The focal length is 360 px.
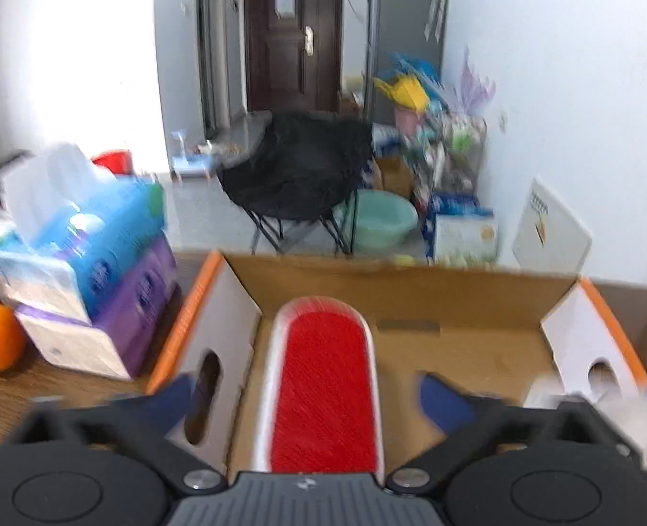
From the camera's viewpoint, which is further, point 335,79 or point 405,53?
point 335,79

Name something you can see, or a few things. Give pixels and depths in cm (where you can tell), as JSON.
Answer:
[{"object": "open cardboard box", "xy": [405, 274], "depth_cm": 27.6}, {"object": "lint brush", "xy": [324, 379]}]

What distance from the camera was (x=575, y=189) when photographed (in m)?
0.912

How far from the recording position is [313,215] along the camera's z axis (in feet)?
4.164

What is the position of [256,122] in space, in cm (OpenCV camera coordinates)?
(-73.6, -158.0, 373.9)

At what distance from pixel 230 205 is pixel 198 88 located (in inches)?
58.30

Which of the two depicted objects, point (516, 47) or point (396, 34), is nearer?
point (516, 47)

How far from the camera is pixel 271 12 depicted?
3425mm

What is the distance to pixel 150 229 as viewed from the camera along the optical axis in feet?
0.918

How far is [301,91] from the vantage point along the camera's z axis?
4.018 meters

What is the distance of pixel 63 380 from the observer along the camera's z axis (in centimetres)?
23.5

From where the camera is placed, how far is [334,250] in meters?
1.642

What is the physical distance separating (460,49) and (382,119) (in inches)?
34.80

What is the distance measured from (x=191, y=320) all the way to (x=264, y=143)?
1.360m

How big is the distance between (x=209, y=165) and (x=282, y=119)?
1.153 meters

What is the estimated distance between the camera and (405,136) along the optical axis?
2304 mm

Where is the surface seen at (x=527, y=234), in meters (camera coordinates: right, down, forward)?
(0.776, -0.120, 1.201)

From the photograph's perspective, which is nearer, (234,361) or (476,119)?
(234,361)
